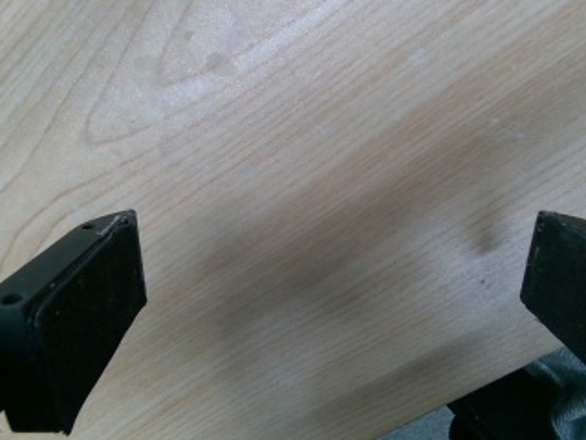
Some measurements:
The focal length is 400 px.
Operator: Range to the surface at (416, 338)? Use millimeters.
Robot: Roughly 120 mm
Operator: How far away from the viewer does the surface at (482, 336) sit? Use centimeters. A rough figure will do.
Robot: Roughly 12 cm
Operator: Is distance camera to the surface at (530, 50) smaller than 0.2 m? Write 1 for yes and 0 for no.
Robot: 1
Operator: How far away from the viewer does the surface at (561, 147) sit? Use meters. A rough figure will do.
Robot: Roughly 0.10 m
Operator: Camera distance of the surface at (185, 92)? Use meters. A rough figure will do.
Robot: Roughly 0.11 m
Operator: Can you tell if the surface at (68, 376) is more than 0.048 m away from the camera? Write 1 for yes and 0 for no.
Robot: 1
